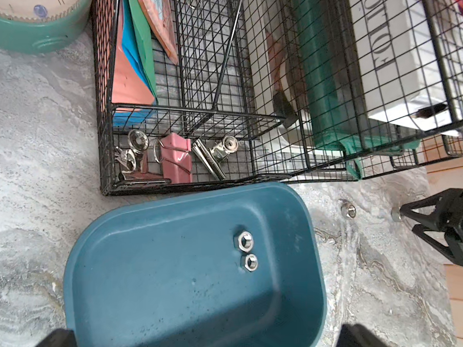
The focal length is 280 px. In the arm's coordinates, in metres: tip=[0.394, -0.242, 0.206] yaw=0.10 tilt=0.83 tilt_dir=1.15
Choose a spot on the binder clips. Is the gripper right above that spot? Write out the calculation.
Binder clips: at (174, 158)
Where the gripper would land: (110, 280)
Error right in the picture ~ 0.049 m
Error up in the picture ~ 0.108 m
Picture right, in the arm's axes = (cos(yaw), sin(yaw)) = (cos(0.10), sin(0.10)) = (0.995, 0.100)
Picture up, in the arm's axes = (-sin(yaw), cos(yaw)) = (-0.100, 0.995)
Move = error right * picture right + error up * picture up = 0.049 * (0.995, 0.100) + 0.108 * (-0.100, 0.995) = (0.038, 0.112) m
Target = tip + move = (0.394, -0.242) + (0.038, 0.112) = (0.432, -0.130) m
Length of the move = sqrt(0.038**2 + 0.112**2) = 0.118 m
Lined up (within 0.02 m)? 0.118 >= 0.02, so no
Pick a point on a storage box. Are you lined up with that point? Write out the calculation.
Storage box: at (161, 289)
Where the gripper would land: (110, 280)
Error right in the picture ~ 0.049 m
Error up in the picture ~ -0.010 m
Picture right, in the arm's axes = (cos(yaw), sin(yaw)) = (cos(0.10), sin(0.10)) = (0.995, 0.100)
Picture up, in the arm's axes = (-sin(yaw), cos(yaw)) = (-0.100, 0.995)
Move = error right * picture right + error up * picture up = 0.049 * (0.995, 0.100) + (-0.010) * (-0.100, 0.995) = (0.050, -0.005) m
Target = tip + move = (0.394, -0.242) + (0.050, -0.005) = (0.444, -0.247) m
Length of the move = sqrt(0.050**2 + (-0.005)**2) = 0.050 m
Lined up (within 0.02 m)? 0.050 >= 0.02, so no
